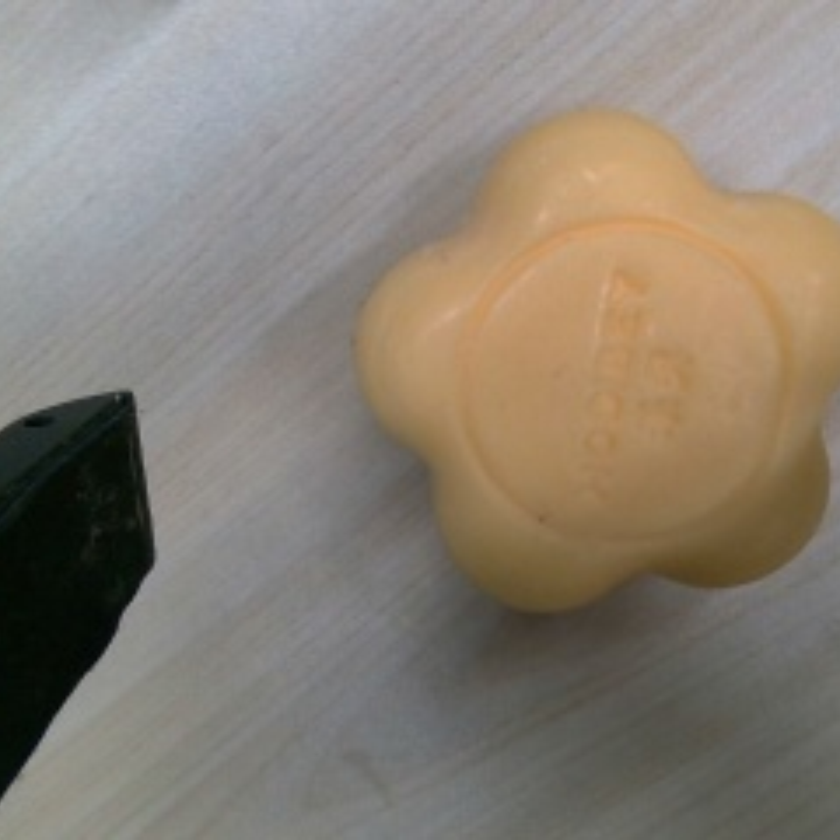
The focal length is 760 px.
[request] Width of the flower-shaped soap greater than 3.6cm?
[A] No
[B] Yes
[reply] [B]
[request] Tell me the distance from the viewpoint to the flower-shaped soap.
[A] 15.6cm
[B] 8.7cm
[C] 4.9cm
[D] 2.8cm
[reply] [B]
